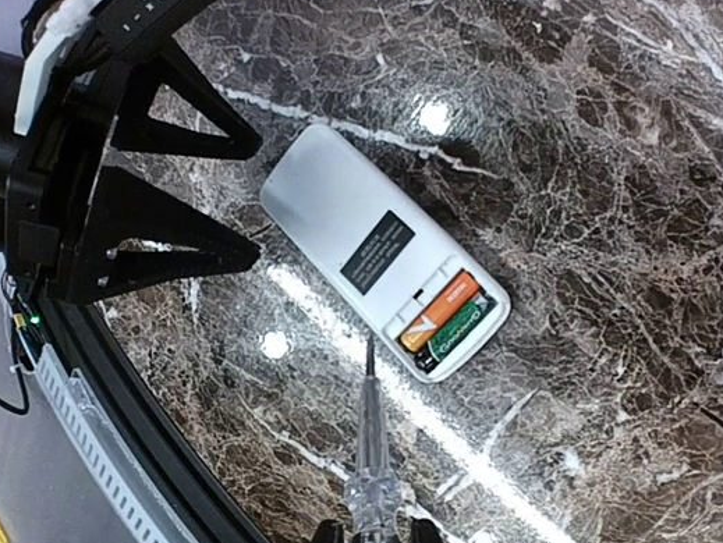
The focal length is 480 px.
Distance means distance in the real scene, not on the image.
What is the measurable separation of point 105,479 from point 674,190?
43.2 centimetres

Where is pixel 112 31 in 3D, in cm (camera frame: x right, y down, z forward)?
(-7.1, -6.9, 11.2)

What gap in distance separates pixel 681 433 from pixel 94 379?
1.292 ft

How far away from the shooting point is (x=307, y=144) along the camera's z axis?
0.229 m

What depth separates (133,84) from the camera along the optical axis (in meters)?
0.183

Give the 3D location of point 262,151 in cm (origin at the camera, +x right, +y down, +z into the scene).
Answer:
(-5.6, -6.9, 26.3)

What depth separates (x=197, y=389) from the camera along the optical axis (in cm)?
28.3

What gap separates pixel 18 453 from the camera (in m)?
0.413

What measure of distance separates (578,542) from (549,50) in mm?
230

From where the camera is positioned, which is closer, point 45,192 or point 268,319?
point 45,192

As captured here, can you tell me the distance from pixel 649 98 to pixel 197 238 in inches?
7.77

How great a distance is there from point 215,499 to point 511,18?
1.076 ft

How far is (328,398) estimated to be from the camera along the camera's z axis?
0.791ft

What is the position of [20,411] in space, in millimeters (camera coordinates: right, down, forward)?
(-343, 134, 379)

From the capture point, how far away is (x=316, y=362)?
0.244 metres

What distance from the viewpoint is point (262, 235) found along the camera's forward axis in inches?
10.28

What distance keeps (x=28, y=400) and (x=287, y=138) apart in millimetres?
375

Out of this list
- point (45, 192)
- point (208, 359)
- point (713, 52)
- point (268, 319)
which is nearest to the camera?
point (45, 192)

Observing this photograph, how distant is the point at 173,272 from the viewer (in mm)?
183

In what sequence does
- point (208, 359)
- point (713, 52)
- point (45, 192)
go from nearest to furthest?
point (45, 192) → point (713, 52) → point (208, 359)

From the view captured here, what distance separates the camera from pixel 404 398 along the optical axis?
223mm

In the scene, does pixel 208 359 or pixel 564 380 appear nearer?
pixel 564 380
